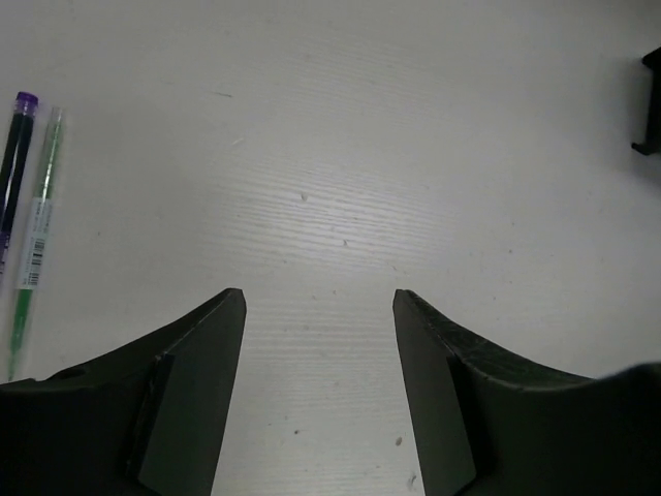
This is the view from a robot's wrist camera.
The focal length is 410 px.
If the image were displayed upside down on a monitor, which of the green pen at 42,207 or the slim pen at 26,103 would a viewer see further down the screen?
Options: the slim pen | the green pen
the slim pen

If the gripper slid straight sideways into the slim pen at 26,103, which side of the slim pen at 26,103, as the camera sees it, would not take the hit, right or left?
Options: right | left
left

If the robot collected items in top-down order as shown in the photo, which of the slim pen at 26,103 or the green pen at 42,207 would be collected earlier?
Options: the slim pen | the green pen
the slim pen

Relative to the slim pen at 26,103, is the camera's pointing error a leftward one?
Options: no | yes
no

